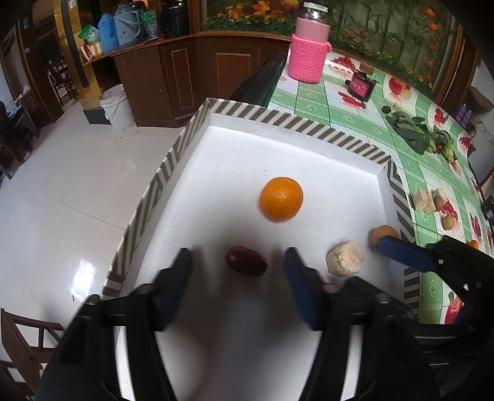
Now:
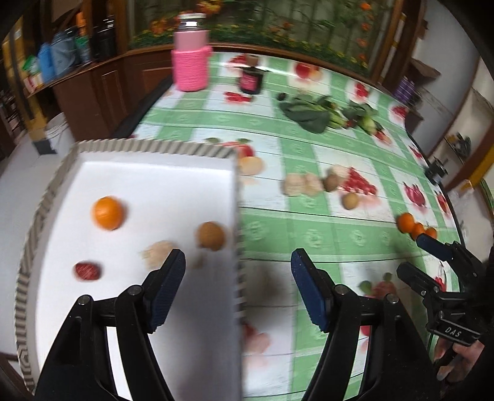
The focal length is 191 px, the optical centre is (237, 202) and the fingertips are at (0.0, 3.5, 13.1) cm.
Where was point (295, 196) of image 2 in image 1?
[418, 210]
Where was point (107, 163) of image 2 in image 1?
[248, 135]
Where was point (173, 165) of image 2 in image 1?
[328, 156]
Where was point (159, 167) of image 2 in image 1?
[314, 155]
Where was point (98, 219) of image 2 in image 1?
[267, 203]
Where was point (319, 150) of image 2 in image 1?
[423, 170]
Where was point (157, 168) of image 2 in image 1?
[312, 155]
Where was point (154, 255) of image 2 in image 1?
[349, 256]
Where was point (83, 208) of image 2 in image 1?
[222, 183]
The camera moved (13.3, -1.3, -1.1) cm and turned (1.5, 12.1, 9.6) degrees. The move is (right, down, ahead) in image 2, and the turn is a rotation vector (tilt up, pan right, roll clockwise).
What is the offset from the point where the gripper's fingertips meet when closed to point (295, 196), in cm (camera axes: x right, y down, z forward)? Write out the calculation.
Same point in image 1: (418, 210)
Lens distortion: too large to triangulate
Depth by eye ≈ 23.1 cm
Right of the camera ≈ 7.2 cm
Down from the camera ≈ -0.8 cm
Offset = (right, down, depth) − fingertips = (7.2, -0.8, 23.1) − (0.0, 3.5, 13.1) = (7.2, -4.3, 10.0) cm
Between the fingers? no
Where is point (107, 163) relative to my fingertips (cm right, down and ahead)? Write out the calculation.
Same point in image 1: (248, 135)
Lens distortion: too large to triangulate
Depth by eye ≈ 21.0 cm
Right of the camera ≈ -17.5 cm
Down from the camera ≈ -5.2 cm
Offset = (right, down, depth) − fingertips = (-17.5, -5.2, 21.0) − (0.0, 3.5, 13.1) = (-17.5, -8.7, 7.9) cm
Between the fingers? no
